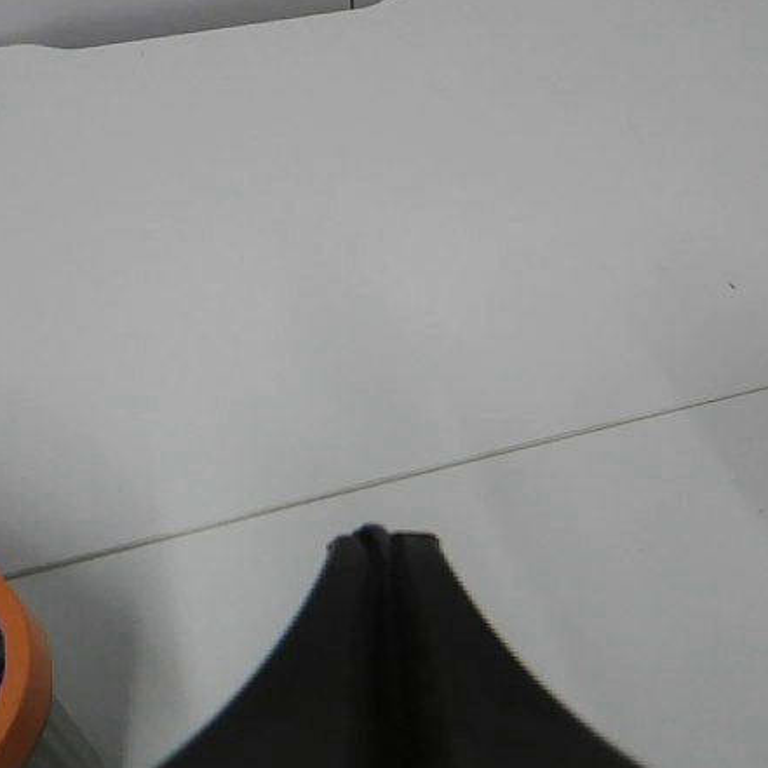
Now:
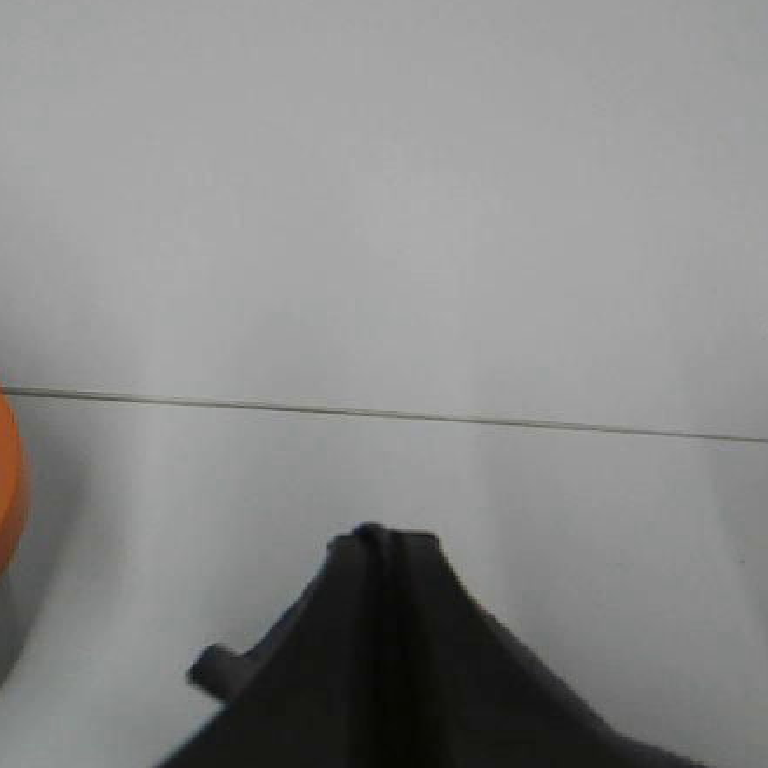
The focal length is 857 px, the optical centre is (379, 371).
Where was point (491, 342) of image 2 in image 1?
[467, 382]
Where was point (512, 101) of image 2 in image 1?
[430, 159]
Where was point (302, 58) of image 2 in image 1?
[232, 187]
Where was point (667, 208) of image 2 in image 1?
[600, 205]
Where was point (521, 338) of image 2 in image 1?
[494, 370]
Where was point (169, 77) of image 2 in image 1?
[121, 245]
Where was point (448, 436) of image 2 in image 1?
[449, 481]
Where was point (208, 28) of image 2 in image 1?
[144, 190]
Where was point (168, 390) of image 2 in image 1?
[187, 521]
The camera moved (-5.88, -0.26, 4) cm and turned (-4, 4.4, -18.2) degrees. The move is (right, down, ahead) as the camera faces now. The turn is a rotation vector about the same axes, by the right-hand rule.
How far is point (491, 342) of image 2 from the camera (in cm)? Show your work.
In image 1: (467, 382)
Lens distortion: small
With the camera's turn undone = (467, 382) rotated by (4, -4.4, 18.2) degrees = (404, 340)
Parallax in x = 404 - 491 = -87 px
Pixels from centre = 404 - 379 = 25 px
Depth = (focal length * move right - pixels from centre * move ahead) / parallax = (857 * (-5.88) - 25 * 4) / (-87) = (-5039.16 - 100) / (-87) = -5139.16 / (-87) = 59.1 cm
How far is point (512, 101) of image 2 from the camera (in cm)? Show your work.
In image 1: (430, 159)
Lens distortion: small
With the camera's turn undone = (430, 159) rotated by (4, -4.4, 18.2) degrees = (440, 113)
Parallax in x = 440 - 512 = -72 px
Pixels from centre = 440 - 379 = 61 px
Depth = (focal length * move right - pixels from centre * move ahead) / parallax = (857 * (-5.88) - 61 * 4) / (-72) = (-5039.16 - 244) / (-72) = -5283.16 / (-72) = 73.4 cm
